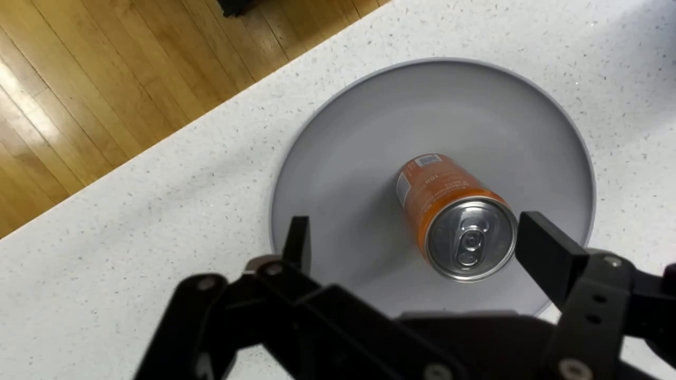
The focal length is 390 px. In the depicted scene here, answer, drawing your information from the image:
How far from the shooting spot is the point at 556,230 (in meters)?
0.139

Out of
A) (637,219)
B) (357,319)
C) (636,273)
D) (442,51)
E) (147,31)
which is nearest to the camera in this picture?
(357,319)

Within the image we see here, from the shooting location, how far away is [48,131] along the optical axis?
115.2 centimetres

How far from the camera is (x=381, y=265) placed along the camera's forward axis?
1.095 ft

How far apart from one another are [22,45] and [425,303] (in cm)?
130.0

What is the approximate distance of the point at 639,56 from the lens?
289 mm

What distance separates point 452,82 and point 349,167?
0.100 m

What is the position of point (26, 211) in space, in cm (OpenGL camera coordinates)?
(-99.8, -6.9, -123.1)

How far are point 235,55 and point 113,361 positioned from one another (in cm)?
90.7

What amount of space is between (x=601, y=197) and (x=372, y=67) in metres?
0.219

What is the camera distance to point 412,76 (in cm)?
28.4

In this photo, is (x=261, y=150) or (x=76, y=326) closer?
(x=261, y=150)

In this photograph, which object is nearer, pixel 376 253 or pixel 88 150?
pixel 376 253

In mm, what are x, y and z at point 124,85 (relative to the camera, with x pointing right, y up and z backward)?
(-617, 301, -1110)

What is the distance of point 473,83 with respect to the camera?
28.8cm

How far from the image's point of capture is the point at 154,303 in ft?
1.113

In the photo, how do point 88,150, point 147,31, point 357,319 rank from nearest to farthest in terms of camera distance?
point 357,319 < point 147,31 < point 88,150

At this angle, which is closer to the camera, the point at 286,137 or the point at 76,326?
the point at 286,137

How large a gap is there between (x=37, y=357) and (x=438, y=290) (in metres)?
0.366

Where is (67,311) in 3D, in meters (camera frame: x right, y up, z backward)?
(-0.237, -0.105, -0.337)

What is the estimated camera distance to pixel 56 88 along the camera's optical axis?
43.82 inches

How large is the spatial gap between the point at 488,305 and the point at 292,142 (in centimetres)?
22.5

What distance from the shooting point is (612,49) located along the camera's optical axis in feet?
0.940
